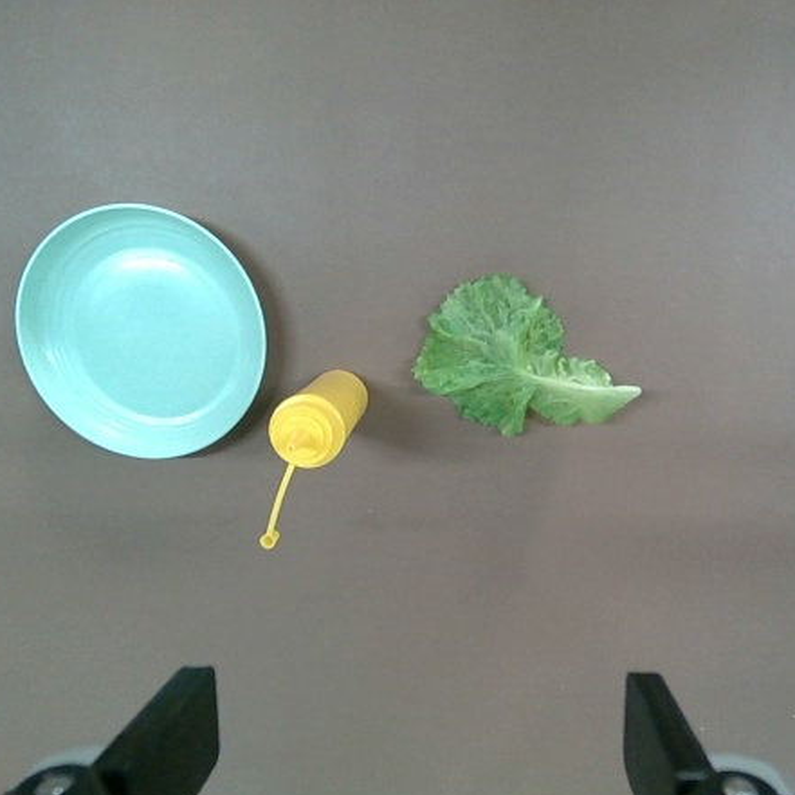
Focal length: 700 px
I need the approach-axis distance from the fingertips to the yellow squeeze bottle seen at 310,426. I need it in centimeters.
Estimated 27.1 centimeters.
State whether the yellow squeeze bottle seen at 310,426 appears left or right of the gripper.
Looks like left.
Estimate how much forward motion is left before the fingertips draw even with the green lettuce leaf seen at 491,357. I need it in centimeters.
Estimated 39.7 centimeters.
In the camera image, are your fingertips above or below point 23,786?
The fingertips appear above point 23,786 in the camera image.
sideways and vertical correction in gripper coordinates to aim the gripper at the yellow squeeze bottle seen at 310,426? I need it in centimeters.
The alignment correction needed for the yellow squeeze bottle seen at 310,426 in the gripper's own frame is 8.6 centimeters left and 3.3 centimeters up.
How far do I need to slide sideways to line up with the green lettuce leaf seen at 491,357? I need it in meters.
Roughly 0.029 meters right for the green lettuce leaf seen at 491,357.
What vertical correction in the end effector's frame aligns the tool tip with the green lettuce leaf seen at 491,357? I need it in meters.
The up/down move of the end effector in its own frame that lines it up with the green lettuce leaf seen at 491,357 is 0.074 meters up.
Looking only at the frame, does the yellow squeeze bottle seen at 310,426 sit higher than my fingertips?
Yes.
